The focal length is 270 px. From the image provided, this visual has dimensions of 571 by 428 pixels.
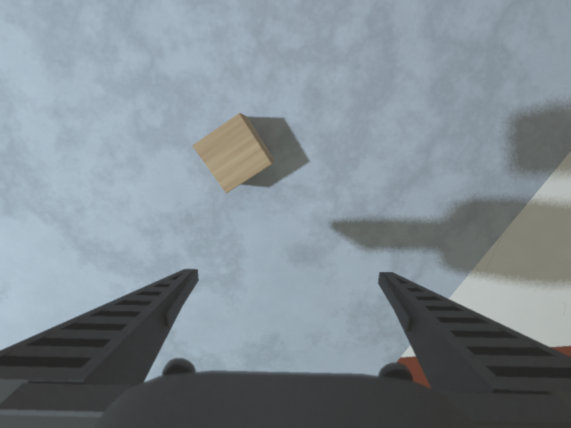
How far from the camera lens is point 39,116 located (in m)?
0.180

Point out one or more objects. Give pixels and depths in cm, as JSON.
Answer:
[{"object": "block", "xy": [234, 152], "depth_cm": 15.5}]

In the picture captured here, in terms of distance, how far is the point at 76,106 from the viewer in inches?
7.02

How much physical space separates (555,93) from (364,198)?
143mm

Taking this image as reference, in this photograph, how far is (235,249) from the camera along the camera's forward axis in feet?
0.686

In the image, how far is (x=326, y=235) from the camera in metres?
0.207

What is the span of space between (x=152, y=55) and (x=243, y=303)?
7.49 inches

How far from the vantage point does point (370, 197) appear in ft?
0.652

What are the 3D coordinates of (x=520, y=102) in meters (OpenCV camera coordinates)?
(0.159, -0.076, 0.181)

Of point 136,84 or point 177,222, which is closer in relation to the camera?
point 136,84

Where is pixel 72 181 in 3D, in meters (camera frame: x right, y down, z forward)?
(-0.153, -0.023, 0.192)

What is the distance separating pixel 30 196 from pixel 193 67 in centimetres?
15.2

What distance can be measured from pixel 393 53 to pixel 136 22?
16.3 centimetres

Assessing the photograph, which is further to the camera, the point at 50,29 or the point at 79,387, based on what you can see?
the point at 50,29

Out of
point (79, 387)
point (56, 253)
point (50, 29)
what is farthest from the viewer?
point (56, 253)

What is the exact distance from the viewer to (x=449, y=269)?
21.7 centimetres

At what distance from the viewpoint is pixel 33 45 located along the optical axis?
16.8 centimetres

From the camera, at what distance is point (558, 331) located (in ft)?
0.779
